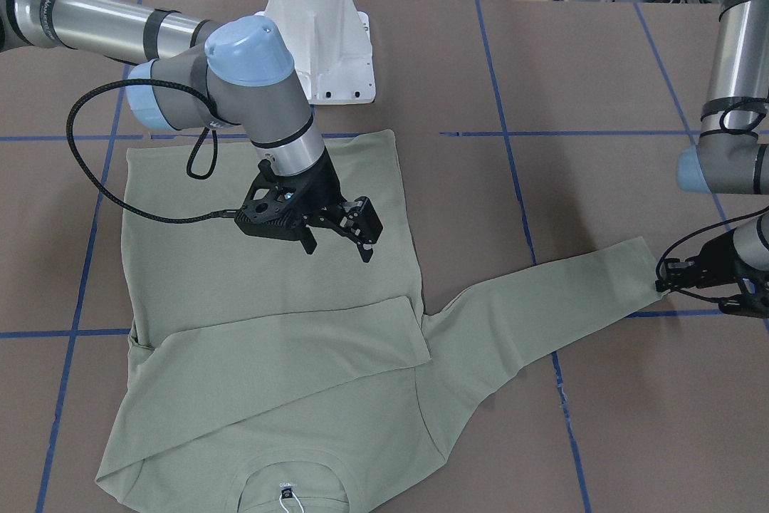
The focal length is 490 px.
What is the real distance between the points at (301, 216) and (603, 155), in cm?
71.9
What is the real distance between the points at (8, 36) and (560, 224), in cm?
94.4
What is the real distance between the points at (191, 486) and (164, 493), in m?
0.037
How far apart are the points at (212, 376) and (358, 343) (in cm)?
24.1
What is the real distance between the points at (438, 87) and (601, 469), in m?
0.787
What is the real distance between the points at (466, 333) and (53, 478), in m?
0.674
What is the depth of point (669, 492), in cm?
75.2
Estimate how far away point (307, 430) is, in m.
0.758
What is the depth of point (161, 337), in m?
0.810
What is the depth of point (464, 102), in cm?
106.0
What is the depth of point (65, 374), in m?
0.782
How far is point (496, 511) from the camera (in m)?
0.728
